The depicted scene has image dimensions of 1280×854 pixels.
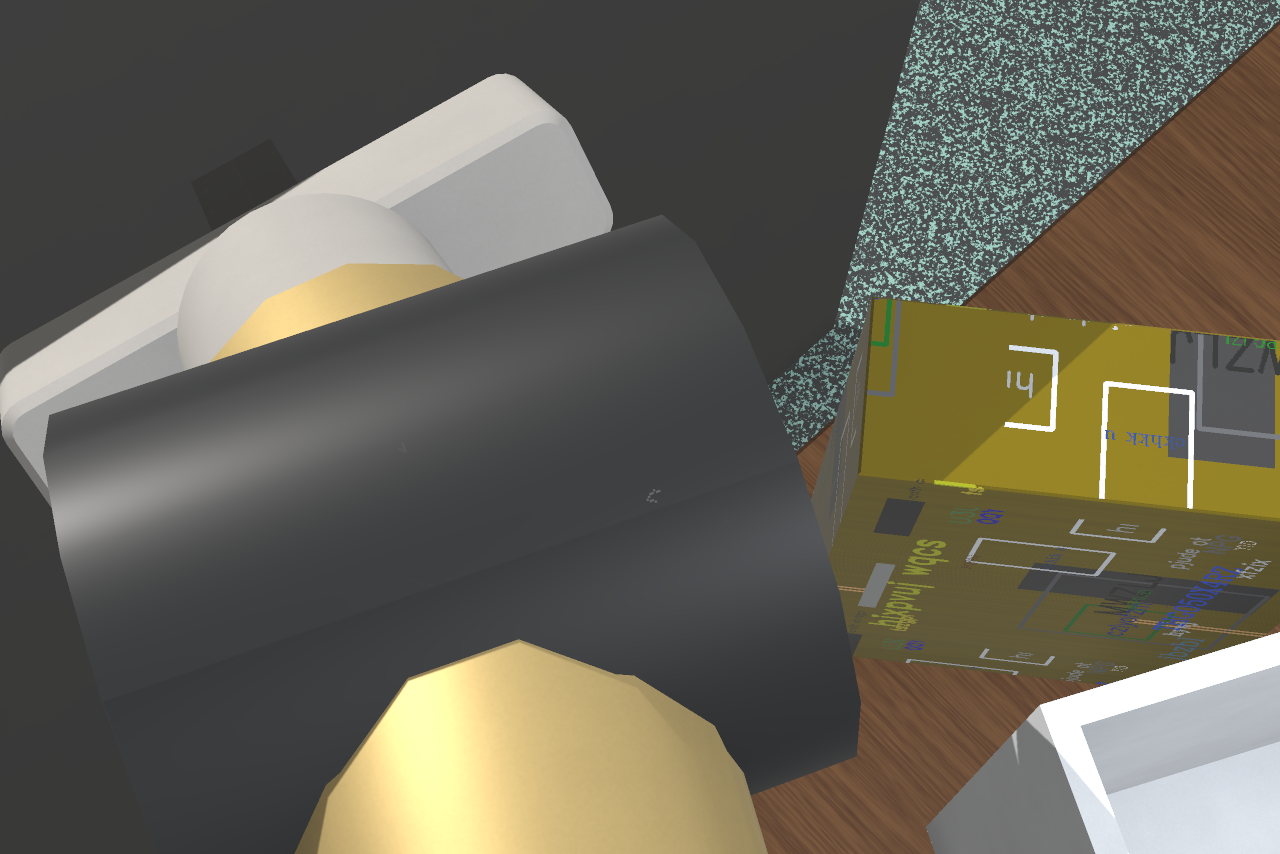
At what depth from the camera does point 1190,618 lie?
2.282ft

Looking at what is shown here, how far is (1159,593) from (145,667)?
44.4 cm

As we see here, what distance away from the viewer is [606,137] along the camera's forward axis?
3.419 feet

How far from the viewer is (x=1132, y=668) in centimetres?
76.7

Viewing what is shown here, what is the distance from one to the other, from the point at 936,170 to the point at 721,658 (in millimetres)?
1516

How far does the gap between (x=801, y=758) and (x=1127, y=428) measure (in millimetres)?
288

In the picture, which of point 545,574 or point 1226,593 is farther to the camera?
point 1226,593

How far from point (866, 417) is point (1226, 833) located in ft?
0.926

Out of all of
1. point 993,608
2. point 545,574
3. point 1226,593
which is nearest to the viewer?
point 545,574

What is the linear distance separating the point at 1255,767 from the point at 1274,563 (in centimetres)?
18.2

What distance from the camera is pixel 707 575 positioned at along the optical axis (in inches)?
12.46

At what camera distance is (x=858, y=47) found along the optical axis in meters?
1.229

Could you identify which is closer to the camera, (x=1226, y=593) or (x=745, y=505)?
(x=745, y=505)

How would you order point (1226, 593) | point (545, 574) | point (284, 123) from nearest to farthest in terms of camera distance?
point (545, 574), point (1226, 593), point (284, 123)

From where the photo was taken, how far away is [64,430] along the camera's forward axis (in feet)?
1.102

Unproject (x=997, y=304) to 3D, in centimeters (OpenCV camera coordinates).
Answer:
(15.0, -5.2, 85.1)

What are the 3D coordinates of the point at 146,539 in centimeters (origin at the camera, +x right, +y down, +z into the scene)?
(-7.6, 1.7, 31.1)

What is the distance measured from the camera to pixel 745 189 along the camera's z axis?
1.275 metres

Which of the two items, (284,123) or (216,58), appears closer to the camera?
(216,58)

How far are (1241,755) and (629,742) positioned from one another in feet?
1.758

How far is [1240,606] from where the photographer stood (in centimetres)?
67.6

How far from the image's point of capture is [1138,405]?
1.979 feet

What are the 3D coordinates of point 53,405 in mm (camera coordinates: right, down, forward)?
(-138, -5, 477)
